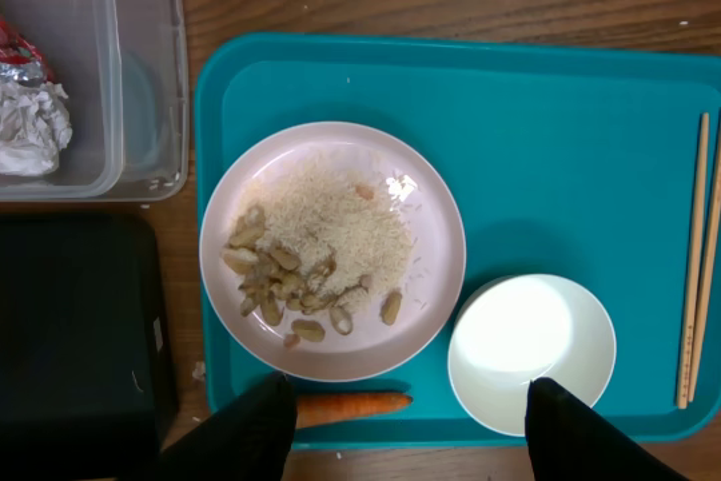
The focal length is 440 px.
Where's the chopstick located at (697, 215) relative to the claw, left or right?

right

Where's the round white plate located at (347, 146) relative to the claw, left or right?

left

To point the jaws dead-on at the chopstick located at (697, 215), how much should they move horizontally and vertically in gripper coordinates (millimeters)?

right 225 mm, then down 59 mm

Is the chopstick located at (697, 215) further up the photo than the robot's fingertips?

yes

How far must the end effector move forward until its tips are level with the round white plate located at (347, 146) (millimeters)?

approximately 235 mm

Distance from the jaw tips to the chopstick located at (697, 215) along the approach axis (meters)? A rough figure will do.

approximately 0.24 m

